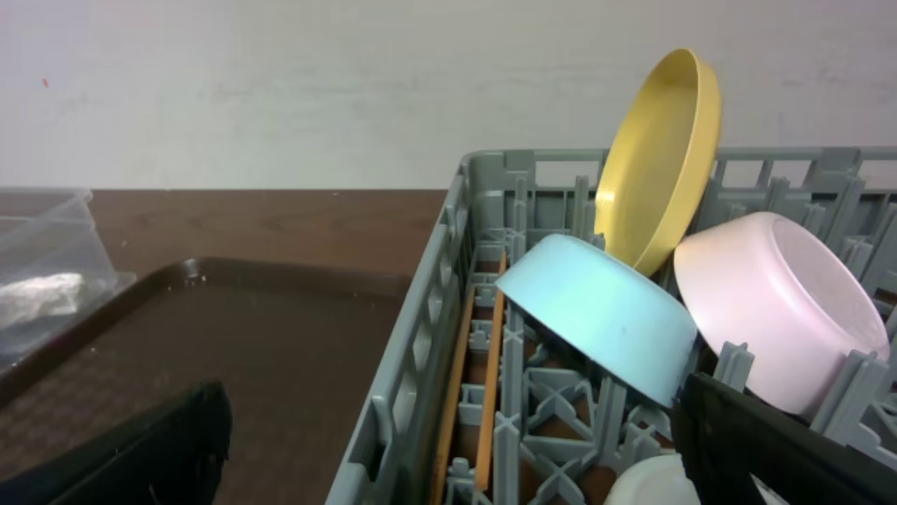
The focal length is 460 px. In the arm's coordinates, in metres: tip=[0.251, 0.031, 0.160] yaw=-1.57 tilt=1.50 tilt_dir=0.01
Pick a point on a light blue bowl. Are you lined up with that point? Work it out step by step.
Light blue bowl: at (608, 310)
Going straight down, the gripper lands: below the picture
Offset right in the picture ~ 0.073 m
Offset up in the picture ~ 0.114 m
Picture right, in the arm's axes = (cos(yaw), sin(yaw)) = (cos(-1.57), sin(-1.57)) = (0.001, -1.000)
Picture up, in the arm's axes = (-sin(yaw), cos(yaw)) = (1.000, 0.001)
Move = offset right * picture right + offset up * picture up = 0.073 * (0.001, -1.000) + 0.114 * (1.000, 0.001) = (0.114, -0.073) m
Goal = tip + move = (0.251, 0.031) + (0.114, -0.073) = (0.365, -0.042) m
Length of the move = sqrt(0.114**2 + (-0.073)**2) = 0.135 m
Lined up (within 0.02 m)? 0.135 >= 0.02, so no
